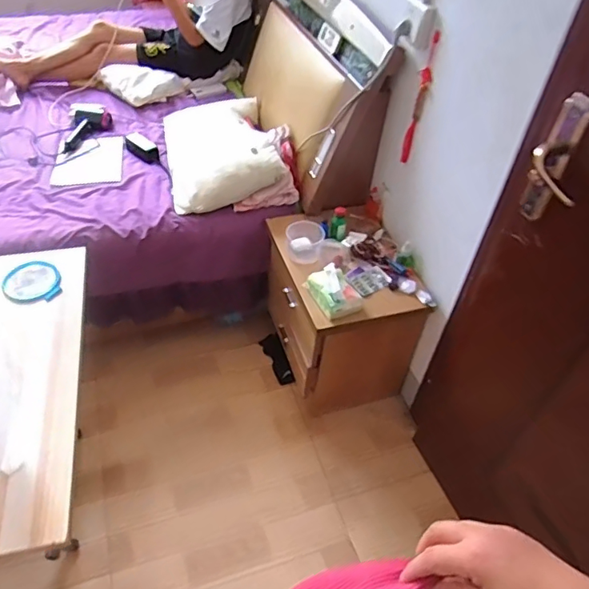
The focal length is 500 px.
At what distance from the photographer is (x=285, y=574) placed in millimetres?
1204

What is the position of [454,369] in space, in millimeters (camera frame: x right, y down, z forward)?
(430, 202, 1358)

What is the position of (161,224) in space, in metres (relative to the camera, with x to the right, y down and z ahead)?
(-0.376, -0.197, 1.420)

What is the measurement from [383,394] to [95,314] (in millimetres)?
924

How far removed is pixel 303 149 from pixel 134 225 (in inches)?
21.81

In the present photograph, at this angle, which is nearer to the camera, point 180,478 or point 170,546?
point 170,546

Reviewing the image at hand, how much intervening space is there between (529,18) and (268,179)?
0.762 metres

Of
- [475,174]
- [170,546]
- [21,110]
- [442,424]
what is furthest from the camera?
[21,110]

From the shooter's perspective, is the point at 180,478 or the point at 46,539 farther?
the point at 180,478

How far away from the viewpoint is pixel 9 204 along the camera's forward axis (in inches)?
55.98

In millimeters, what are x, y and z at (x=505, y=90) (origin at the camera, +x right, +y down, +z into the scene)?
(402, -388, 960)

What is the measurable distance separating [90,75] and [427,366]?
5.412 feet

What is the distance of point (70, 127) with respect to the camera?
5.544 ft

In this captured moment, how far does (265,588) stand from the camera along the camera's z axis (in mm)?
1201

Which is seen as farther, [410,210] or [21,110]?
[21,110]

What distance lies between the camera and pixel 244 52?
200.3cm

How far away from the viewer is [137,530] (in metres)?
1.305

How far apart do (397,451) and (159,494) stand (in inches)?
26.93

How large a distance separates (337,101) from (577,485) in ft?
3.886

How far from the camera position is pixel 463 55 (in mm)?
1053

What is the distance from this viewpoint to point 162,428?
154.9 cm

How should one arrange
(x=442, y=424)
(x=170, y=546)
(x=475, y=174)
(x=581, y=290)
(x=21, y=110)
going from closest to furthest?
(x=581, y=290), (x=475, y=174), (x=170, y=546), (x=442, y=424), (x=21, y=110)

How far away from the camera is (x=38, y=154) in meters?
1.590
